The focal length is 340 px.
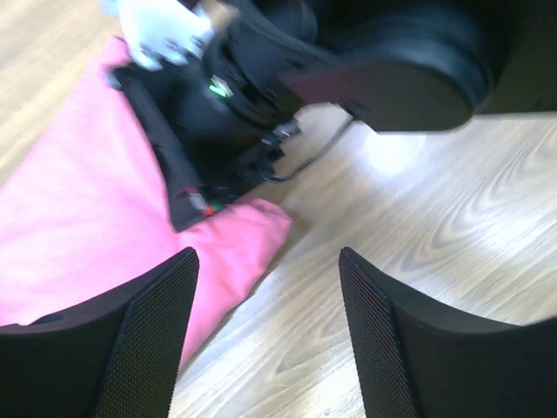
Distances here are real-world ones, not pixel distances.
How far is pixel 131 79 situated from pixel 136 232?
150 mm

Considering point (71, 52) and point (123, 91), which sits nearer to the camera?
point (123, 91)

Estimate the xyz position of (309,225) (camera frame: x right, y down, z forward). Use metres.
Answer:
(0.023, 0.010, 0.281)

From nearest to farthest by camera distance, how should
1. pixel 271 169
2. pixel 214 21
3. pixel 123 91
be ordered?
pixel 123 91 < pixel 271 169 < pixel 214 21

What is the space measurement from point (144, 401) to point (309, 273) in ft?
0.63

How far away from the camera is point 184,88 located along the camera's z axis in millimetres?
188

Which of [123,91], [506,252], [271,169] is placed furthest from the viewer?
[506,252]

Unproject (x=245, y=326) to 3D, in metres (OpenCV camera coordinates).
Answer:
(-0.029, 0.091, 0.276)

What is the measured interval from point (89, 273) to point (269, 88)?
0.787 ft

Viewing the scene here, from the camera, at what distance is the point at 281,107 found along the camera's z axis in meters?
0.16

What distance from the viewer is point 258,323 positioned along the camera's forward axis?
275 mm

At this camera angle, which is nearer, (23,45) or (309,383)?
(309,383)

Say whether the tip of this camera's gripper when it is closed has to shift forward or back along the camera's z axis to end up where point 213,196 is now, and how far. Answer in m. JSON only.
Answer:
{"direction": "forward", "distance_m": 0.055}

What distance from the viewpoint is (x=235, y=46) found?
153mm

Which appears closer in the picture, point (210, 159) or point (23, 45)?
point (210, 159)

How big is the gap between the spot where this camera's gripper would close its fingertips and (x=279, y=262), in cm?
13.2

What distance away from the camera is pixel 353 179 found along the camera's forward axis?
0.927ft

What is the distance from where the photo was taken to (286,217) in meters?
0.27

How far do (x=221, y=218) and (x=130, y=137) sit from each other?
0.12 meters

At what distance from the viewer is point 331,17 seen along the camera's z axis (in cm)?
10.9

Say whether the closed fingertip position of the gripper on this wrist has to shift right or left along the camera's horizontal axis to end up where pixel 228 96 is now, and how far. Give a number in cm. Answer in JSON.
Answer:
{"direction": "left", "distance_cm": 2.0}

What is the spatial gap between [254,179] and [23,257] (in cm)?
23.6

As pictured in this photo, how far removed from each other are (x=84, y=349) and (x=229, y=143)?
14.7 cm

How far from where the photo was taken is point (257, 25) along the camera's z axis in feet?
0.44

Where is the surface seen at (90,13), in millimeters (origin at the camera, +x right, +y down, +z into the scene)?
(-184, -193, 325)

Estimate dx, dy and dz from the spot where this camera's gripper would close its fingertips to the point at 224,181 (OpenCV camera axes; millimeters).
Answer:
(-28, -36, 54)

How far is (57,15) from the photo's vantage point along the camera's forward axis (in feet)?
1.08
